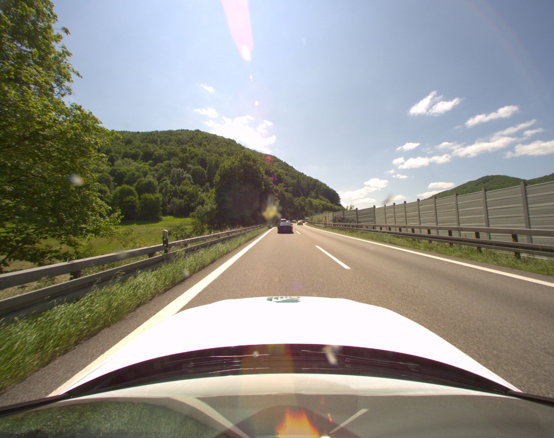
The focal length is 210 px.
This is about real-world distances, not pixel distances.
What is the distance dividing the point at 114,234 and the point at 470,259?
1370 centimetres

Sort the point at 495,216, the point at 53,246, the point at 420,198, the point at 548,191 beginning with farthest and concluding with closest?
the point at 420,198
the point at 495,216
the point at 548,191
the point at 53,246

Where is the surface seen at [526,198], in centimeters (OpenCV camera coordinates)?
(1234, -96, 1042)

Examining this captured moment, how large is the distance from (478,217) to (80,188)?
780 inches

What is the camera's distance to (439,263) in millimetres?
7047

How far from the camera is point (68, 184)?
18.9ft

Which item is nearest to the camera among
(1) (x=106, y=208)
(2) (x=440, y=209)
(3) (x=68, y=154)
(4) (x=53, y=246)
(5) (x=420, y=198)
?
(3) (x=68, y=154)

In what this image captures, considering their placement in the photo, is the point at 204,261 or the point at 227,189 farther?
the point at 227,189

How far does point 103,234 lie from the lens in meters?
7.79

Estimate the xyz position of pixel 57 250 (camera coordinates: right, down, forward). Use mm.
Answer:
(-7778, 1106, 7210)

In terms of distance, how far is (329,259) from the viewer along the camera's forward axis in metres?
7.94

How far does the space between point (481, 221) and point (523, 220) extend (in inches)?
88.3

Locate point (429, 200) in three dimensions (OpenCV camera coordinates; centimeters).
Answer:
(1234, -138, 1724)

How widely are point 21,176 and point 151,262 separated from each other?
345 cm

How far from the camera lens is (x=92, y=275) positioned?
366cm

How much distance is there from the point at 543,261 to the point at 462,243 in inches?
113

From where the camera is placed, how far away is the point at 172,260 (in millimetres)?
5775

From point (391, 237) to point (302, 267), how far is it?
9.31m

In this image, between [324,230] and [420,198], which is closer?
[420,198]

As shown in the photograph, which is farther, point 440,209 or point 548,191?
point 440,209

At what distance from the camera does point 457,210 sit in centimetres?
1447

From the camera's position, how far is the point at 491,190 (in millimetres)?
12101

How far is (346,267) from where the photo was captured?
6485 millimetres
